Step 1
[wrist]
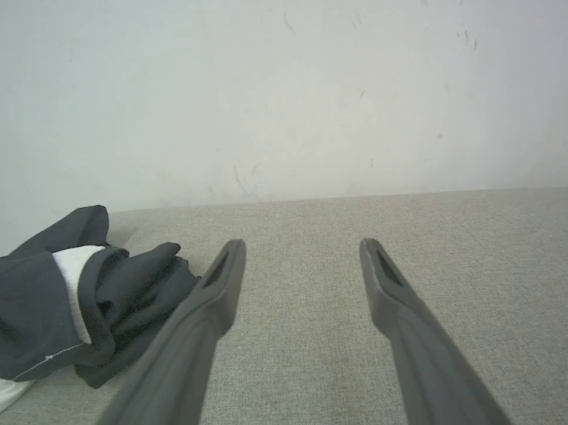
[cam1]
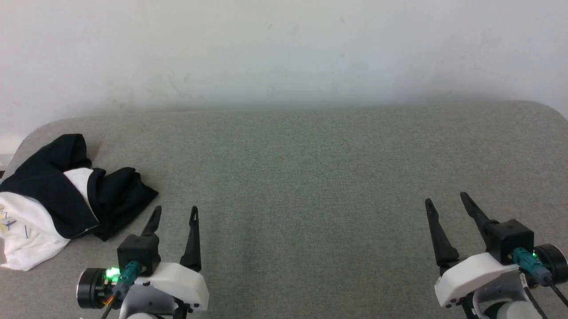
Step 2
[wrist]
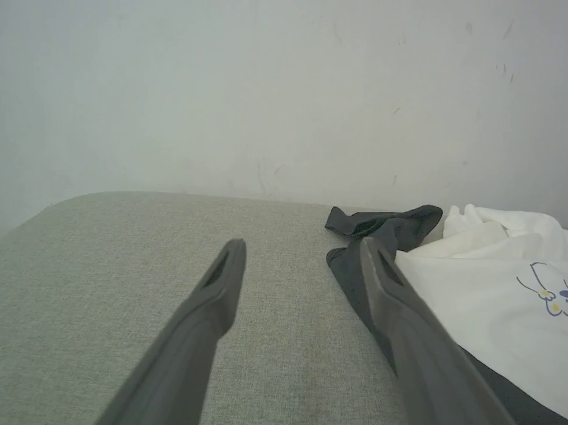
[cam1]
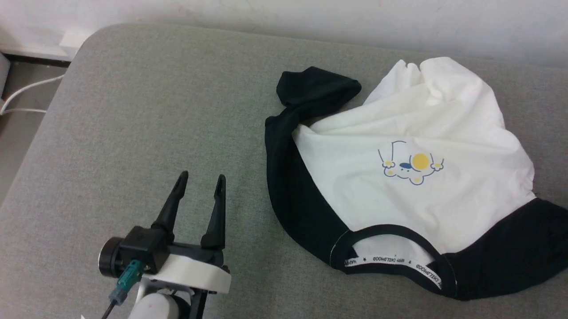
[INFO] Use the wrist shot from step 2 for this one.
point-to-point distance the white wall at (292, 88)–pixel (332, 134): 0.104 m
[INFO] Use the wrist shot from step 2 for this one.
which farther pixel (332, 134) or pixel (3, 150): Pixel (3, 150)
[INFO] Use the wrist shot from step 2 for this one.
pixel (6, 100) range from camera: 0.579 m
